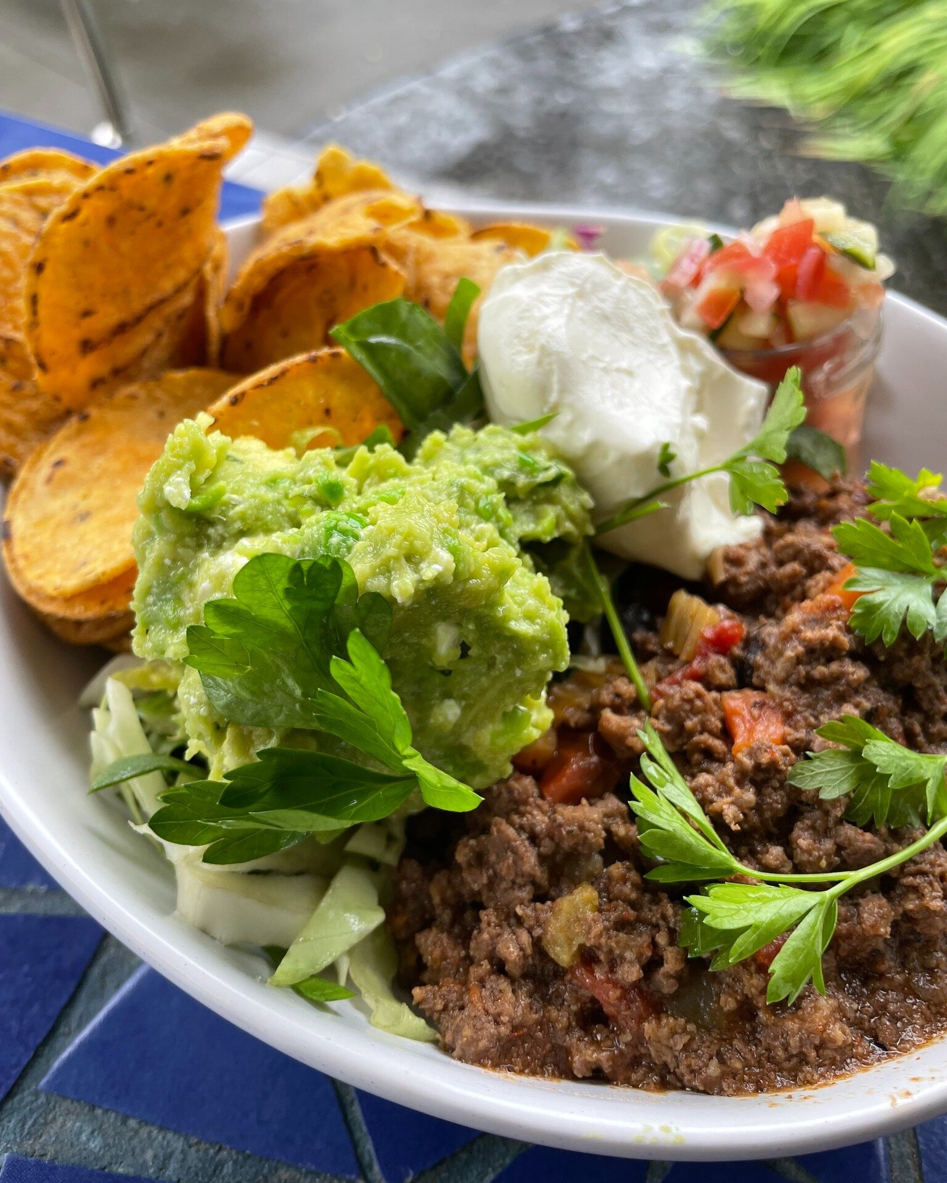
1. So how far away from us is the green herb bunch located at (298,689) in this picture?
Around 26.7 cm.
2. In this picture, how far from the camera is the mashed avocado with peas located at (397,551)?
Around 26.3 cm.
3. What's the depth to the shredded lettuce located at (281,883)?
Around 29.8 cm.
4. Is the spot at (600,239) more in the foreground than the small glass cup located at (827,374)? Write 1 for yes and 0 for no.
0
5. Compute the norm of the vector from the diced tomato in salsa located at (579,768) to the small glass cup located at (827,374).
Around 13.2 cm.
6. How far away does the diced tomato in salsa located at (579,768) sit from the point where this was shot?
Around 30.2 cm.
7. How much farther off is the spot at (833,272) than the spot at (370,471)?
Around 7.2 cm.
